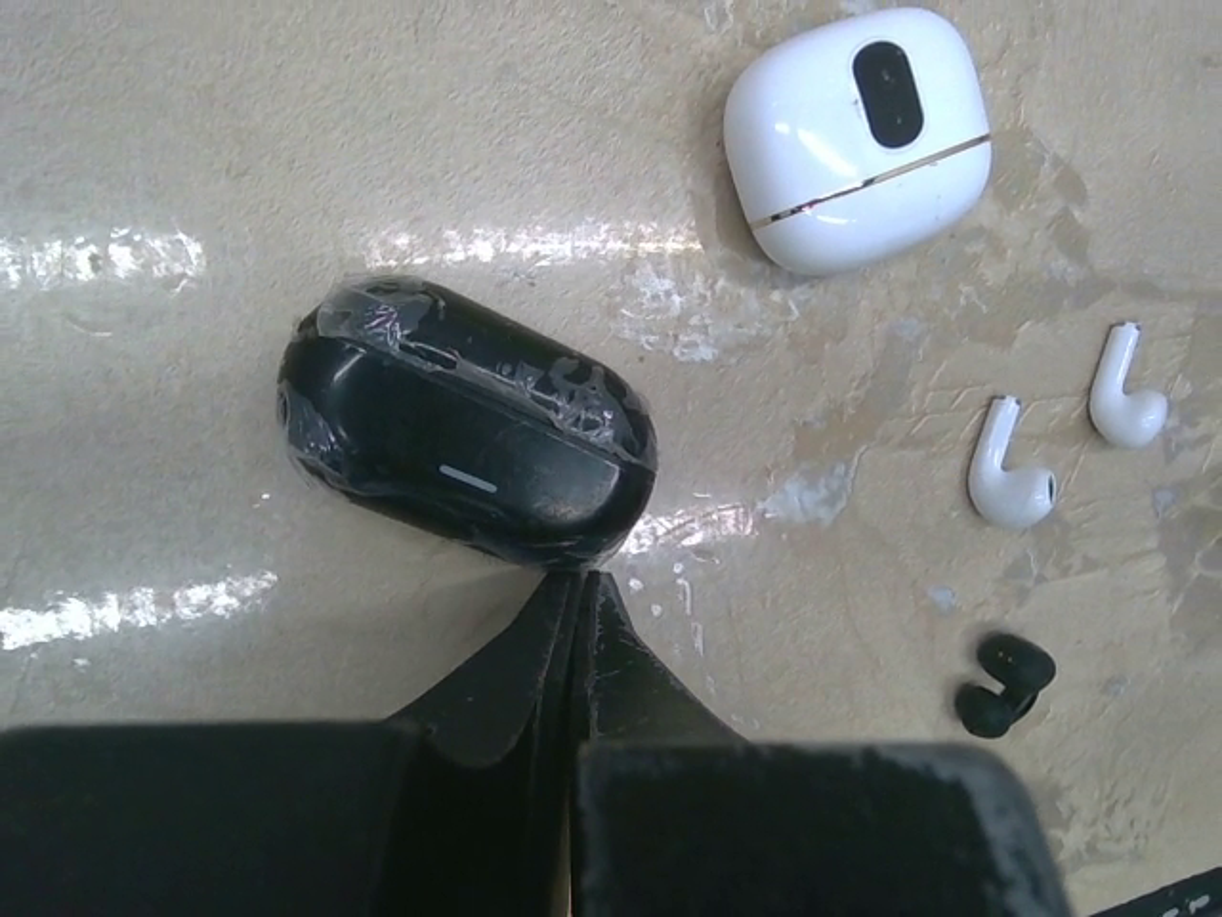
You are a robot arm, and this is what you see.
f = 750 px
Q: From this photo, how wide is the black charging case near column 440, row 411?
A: about 3.7 centimeters
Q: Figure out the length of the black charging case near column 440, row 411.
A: about 6.3 centimeters
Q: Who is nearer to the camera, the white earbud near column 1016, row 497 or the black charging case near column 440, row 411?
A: the black charging case
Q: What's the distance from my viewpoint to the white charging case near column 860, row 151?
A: about 13.5 centimeters
